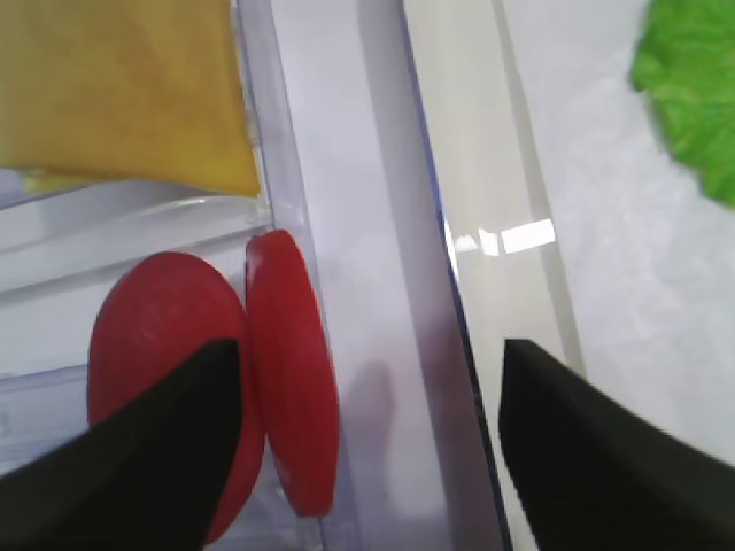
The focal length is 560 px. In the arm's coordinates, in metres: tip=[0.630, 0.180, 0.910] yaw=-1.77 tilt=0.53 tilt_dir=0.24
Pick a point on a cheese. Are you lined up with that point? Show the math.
Cheese: at (116, 93)
Going straight down, the gripper lands at: (426, 349)
Gap right in the image ≈ -0.082 m
Gap up in the image ≈ 0.078 m
Image right, in the arm's axes = (cos(yaw), sin(yaw)) = (cos(-1.77), sin(-1.77)) = (-0.198, -0.980)
Image up, in the arm's axes = (-sin(yaw), cos(yaw)) = (0.980, -0.198)
Move = gap right · image right + gap up · image up = -0.082 · (-0.198, -0.980) + 0.078 · (0.980, -0.198) = (0.093, 0.065) m
Goal = tip + move = (0.630, 0.180) + (0.093, 0.065) = (0.723, 0.245) m
Length of the move = √(0.093² + 0.065²) = 0.113 m
Lined up (within 0.02 m)? 0.113 ≥ 0.02, so no
